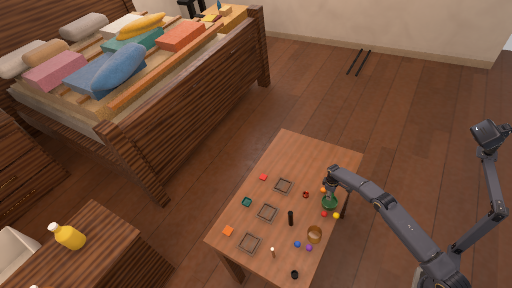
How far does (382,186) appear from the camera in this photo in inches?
95.22

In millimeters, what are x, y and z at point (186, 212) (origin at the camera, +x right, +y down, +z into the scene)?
(-662, 652, 2501)

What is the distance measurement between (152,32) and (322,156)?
2290 mm

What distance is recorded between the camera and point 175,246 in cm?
229.0

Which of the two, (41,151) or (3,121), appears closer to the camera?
(3,121)

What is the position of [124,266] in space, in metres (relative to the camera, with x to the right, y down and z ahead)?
(-0.824, 0.768, 1.646)

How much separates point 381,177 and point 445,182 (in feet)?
1.752

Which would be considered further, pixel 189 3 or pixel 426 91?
pixel 189 3

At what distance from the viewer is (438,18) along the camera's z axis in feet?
10.593

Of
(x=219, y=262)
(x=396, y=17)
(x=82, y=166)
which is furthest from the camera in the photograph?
(x=396, y=17)

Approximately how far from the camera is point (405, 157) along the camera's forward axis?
259.7 cm

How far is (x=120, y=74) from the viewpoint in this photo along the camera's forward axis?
2195mm

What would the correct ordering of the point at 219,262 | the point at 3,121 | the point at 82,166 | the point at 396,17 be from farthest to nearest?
the point at 396,17, the point at 82,166, the point at 3,121, the point at 219,262

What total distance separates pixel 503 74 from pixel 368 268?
10.114ft

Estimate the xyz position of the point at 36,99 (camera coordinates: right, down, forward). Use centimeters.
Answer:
(-237.8, -48.2, 284.5)

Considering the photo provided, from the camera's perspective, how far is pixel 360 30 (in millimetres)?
3802

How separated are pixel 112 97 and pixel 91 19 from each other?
1.681 metres

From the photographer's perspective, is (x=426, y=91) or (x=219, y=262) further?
(x=426, y=91)

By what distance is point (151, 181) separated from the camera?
2.300 metres

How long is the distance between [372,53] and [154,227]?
12.129 ft

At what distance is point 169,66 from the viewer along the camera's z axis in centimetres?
252.2

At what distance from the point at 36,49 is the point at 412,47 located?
179.83 inches

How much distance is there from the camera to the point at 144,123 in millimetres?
2106
